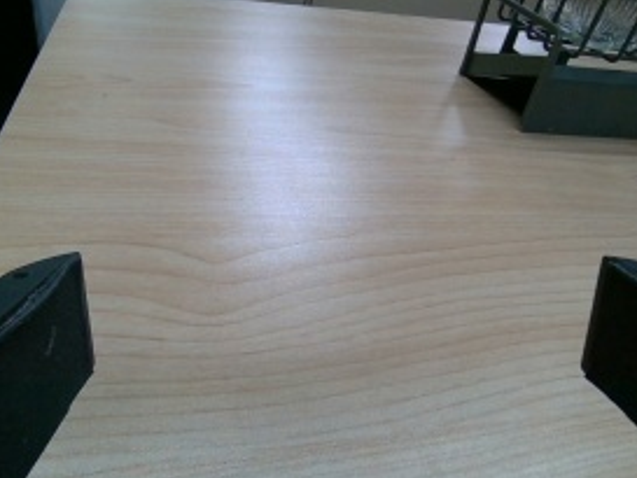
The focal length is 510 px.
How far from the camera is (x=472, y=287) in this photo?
0.198m

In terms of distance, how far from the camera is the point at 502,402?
0.521 feet

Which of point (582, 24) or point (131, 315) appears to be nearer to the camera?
point (131, 315)

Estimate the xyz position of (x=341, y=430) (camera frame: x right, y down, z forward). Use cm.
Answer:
(0.6, 5.3, 14.2)

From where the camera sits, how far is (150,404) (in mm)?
137

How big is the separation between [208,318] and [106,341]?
0.106ft

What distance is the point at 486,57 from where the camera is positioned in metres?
0.360

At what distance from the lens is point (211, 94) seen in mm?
292

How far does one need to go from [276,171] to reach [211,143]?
0.038 meters

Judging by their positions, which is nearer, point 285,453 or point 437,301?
point 285,453

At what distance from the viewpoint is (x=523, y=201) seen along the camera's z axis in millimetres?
255

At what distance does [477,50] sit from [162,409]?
0.356 metres

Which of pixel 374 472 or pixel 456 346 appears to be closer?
pixel 374 472

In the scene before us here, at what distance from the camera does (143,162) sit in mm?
227

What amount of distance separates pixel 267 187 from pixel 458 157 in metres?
0.114

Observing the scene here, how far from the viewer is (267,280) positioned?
0.597 feet

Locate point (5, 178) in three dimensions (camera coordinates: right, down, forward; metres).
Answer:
(-0.129, -0.025, 0.201)

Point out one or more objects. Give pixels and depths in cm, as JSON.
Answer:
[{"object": "rack", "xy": [610, 75], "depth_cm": 31.0}]
